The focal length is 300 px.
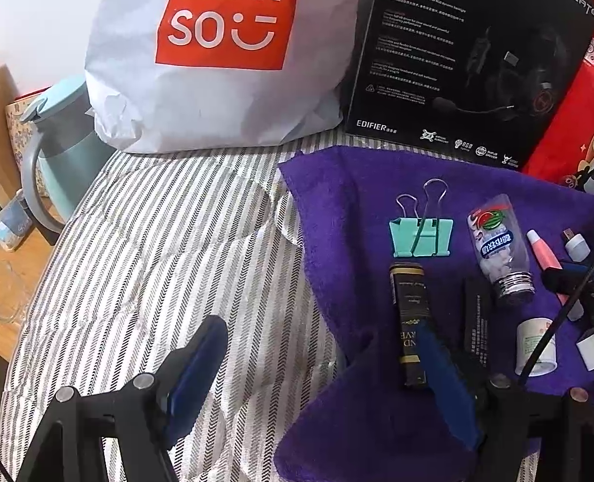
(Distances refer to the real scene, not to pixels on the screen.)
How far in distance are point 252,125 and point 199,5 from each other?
10.3 centimetres

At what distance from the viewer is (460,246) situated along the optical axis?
19.8cm

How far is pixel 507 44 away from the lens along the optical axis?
0.164m

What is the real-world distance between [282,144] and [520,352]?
0.249 metres

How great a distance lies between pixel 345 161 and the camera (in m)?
0.200

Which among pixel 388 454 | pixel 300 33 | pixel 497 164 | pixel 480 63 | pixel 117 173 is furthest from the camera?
pixel 497 164

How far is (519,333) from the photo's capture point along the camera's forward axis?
0.146 meters

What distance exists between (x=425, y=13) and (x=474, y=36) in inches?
1.81

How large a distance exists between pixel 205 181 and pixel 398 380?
19.8cm

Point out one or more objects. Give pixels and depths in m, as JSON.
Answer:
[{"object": "white shopping bag", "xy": [229, 29], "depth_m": 0.143}, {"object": "black headset box", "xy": [468, 44], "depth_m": 0.177}]

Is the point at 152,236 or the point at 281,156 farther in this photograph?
the point at 281,156

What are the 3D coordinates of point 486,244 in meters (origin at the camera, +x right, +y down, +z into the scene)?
(0.132, 0.002, 0.180)

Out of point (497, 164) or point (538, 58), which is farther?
point (497, 164)

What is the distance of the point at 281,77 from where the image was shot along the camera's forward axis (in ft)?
0.594

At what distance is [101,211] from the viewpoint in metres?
0.210

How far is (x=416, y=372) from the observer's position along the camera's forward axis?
0.139 meters

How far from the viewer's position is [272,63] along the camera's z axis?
0.547ft

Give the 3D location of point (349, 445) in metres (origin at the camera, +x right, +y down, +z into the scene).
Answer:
(0.019, 0.082, 0.099)
